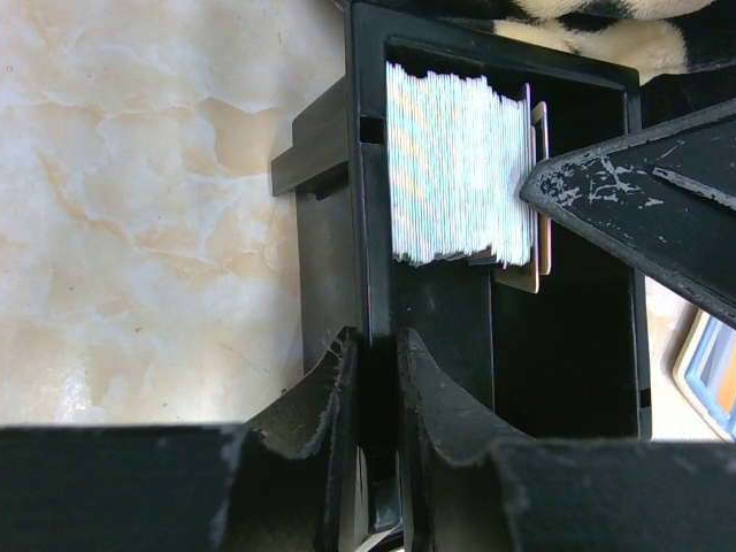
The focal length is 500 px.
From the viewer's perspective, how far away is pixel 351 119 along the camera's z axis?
0.131 meters

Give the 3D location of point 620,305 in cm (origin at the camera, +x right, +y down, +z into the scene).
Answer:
(9.6, 1.1, 18.5)

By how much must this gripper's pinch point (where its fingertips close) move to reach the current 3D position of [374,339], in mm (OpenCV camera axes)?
(-2, -2, -18)

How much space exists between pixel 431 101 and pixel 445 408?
0.310ft

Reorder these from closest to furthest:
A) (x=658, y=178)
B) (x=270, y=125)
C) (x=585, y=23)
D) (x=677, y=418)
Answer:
(x=658, y=178) < (x=585, y=23) < (x=270, y=125) < (x=677, y=418)

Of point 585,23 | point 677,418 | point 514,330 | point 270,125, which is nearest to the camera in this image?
point 585,23

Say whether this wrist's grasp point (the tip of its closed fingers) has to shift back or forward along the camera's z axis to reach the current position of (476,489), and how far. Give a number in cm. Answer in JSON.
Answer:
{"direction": "back", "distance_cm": 10.8}

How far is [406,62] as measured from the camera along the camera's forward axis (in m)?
0.144

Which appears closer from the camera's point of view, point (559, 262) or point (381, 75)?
point (381, 75)

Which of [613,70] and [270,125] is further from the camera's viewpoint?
[270,125]

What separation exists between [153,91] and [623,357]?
198 mm

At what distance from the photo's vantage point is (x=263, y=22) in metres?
0.196

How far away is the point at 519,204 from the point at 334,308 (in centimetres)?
7.0

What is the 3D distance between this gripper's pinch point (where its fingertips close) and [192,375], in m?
0.077

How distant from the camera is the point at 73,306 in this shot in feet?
0.543

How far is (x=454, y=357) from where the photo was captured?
0.748 ft

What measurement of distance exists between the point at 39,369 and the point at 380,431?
0.372ft

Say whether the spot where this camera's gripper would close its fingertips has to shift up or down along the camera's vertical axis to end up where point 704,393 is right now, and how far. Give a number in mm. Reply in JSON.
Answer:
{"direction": "down", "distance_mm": 62}

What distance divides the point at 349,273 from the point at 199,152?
0.255 ft

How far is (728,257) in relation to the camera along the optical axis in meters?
0.116

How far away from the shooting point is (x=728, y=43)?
0.547 ft

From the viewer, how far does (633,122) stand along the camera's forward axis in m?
0.179

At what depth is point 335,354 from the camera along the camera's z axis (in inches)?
4.71

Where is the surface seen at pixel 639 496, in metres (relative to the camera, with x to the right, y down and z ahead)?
(0.017, 0.014, 0.030)

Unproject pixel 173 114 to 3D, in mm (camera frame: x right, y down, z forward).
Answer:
(-71, -59, 181)

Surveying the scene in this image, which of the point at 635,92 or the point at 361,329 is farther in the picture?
the point at 635,92

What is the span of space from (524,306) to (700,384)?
0.658 feet
